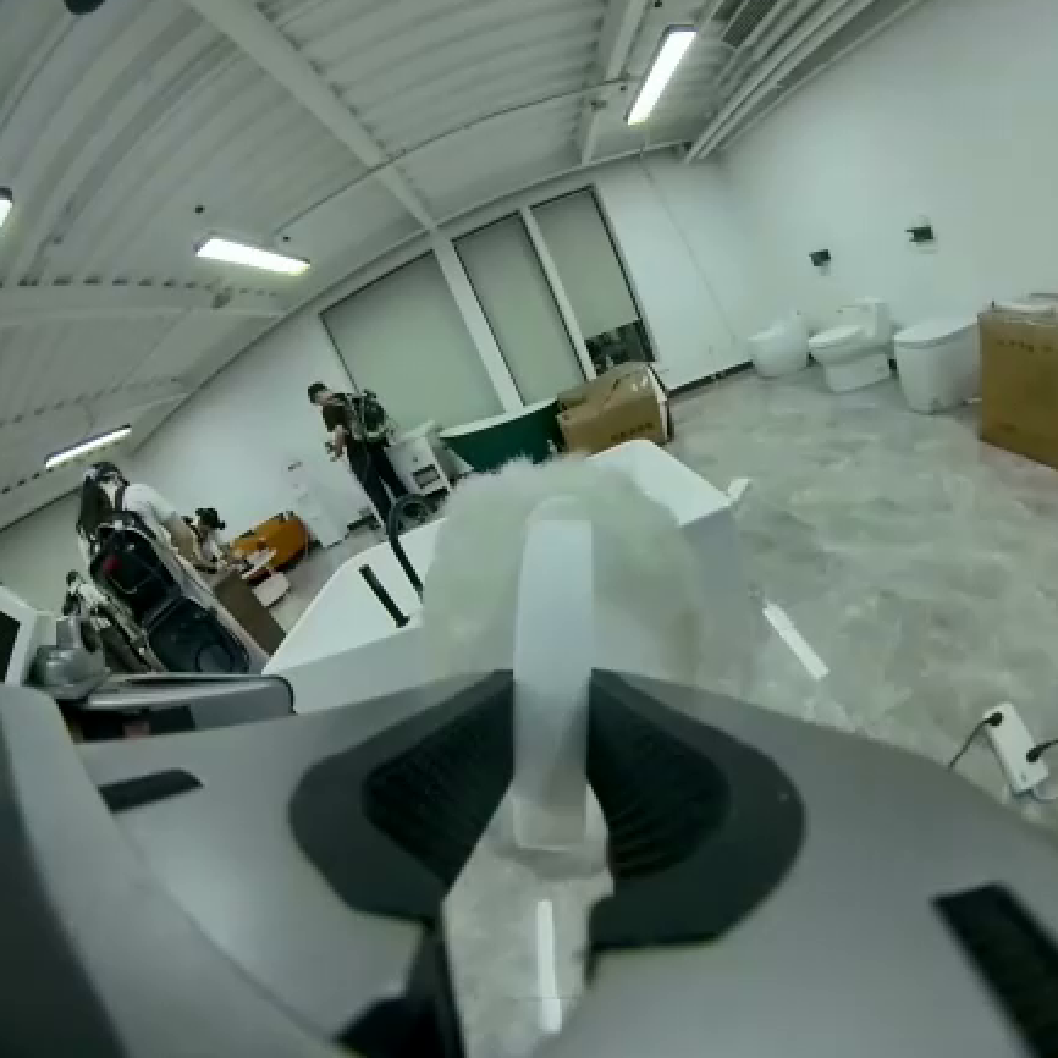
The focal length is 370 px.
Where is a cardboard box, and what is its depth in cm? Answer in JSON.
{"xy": [609, 411], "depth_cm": 274.3}
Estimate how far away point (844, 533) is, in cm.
125.7
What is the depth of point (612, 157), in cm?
309.9
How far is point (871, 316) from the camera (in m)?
2.122
